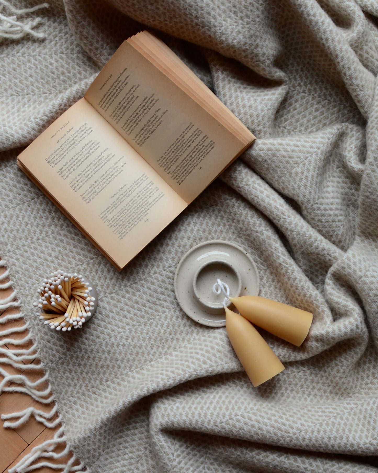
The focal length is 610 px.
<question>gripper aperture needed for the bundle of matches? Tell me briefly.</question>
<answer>Just about 0.070 m.</answer>
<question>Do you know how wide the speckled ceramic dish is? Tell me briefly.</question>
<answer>Probably around 0.103 m.</answer>
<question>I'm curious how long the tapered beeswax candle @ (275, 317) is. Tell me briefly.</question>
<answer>It's 0.098 m long.</answer>
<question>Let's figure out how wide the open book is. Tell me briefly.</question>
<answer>Approximately 0.223 m.</answer>
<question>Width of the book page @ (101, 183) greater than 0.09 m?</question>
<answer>yes</answer>
